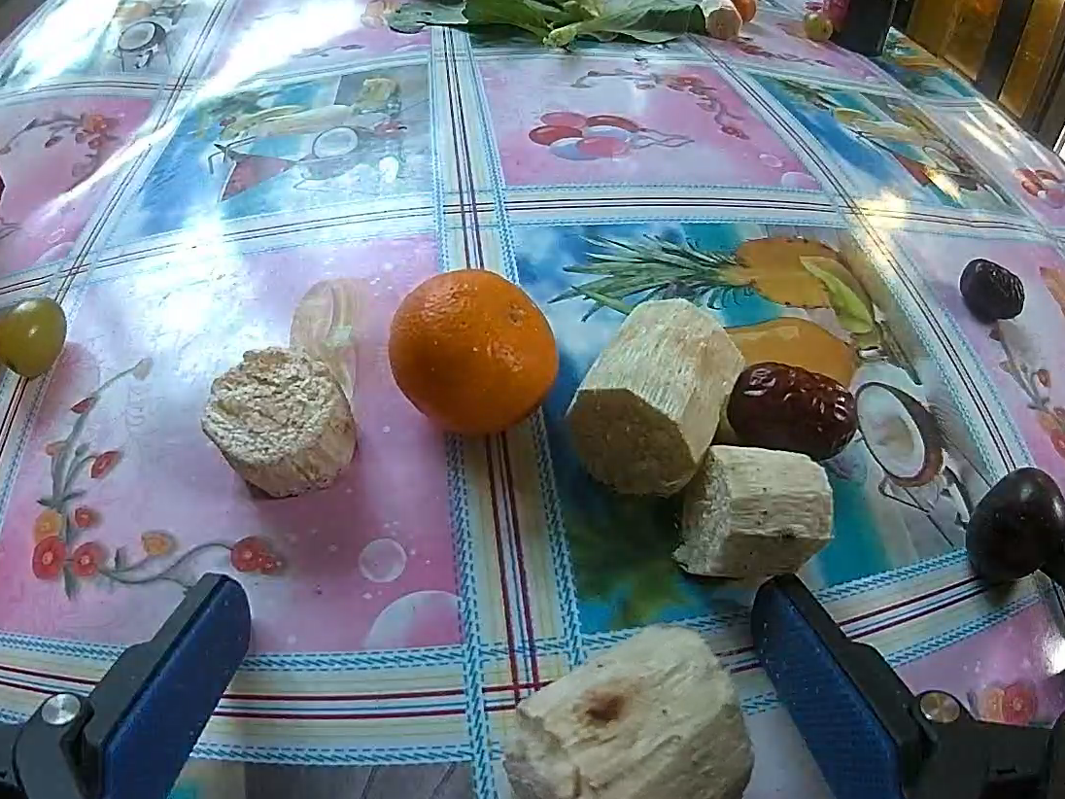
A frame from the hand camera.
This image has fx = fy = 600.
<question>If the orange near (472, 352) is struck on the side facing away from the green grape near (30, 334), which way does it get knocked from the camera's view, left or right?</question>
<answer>Left.</answer>
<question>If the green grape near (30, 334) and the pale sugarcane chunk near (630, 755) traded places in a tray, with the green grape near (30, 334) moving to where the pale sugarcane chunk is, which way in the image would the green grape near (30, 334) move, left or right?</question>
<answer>Right.</answer>
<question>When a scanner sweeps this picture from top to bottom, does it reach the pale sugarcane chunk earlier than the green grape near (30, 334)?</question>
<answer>No.</answer>
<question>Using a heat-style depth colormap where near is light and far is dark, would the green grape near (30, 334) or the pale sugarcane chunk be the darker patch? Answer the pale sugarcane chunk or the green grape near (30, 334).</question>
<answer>The green grape.</answer>
